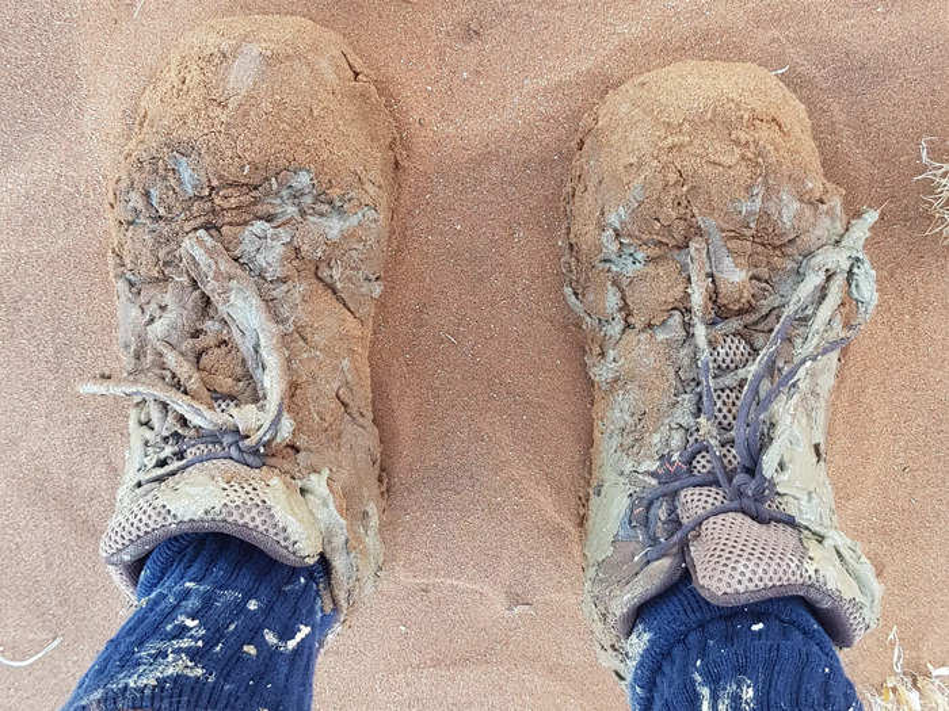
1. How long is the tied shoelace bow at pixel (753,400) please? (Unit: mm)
171 mm
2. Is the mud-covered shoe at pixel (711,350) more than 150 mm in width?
nope
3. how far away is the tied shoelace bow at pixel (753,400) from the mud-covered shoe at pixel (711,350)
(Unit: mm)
32 mm
